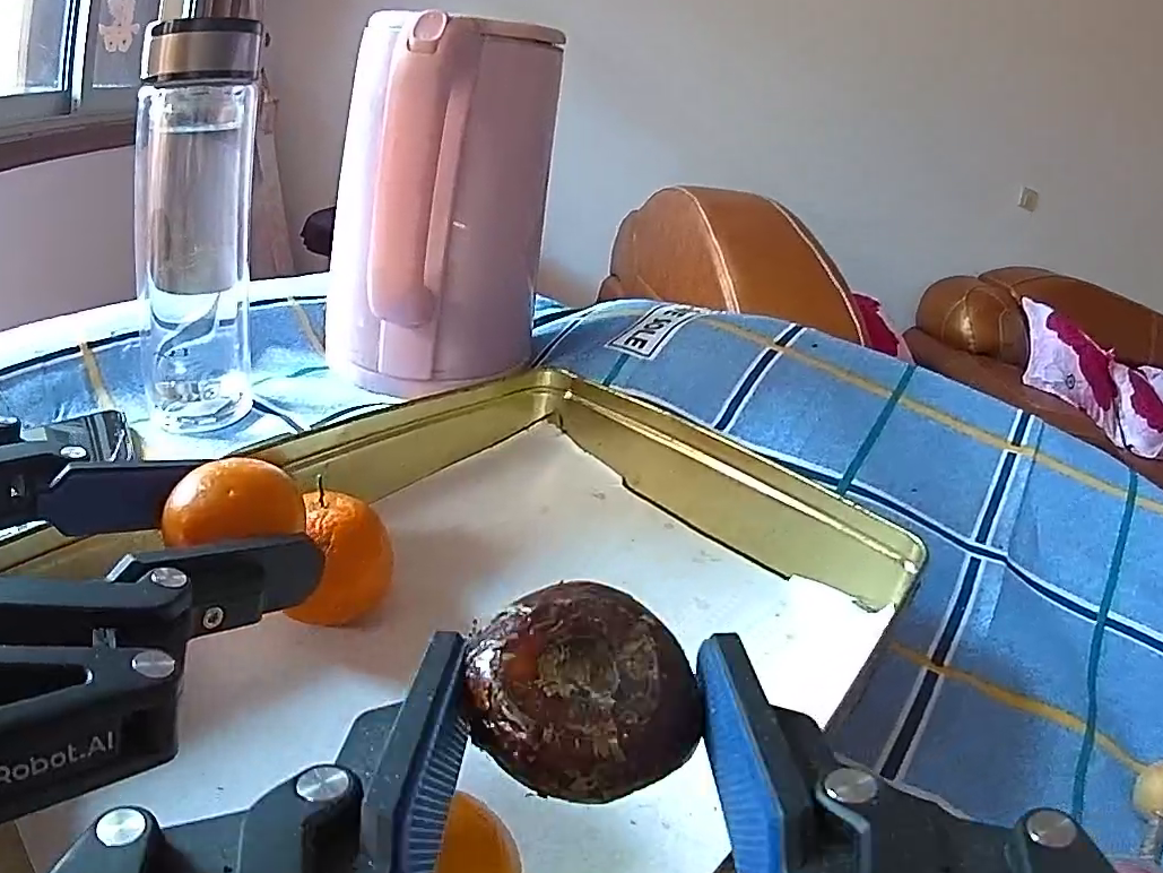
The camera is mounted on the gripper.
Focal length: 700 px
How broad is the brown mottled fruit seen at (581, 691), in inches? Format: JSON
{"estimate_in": 1.4}

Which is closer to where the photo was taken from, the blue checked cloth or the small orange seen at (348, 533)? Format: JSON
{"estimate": "small orange"}

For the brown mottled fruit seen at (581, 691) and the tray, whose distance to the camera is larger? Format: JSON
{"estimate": "tray"}

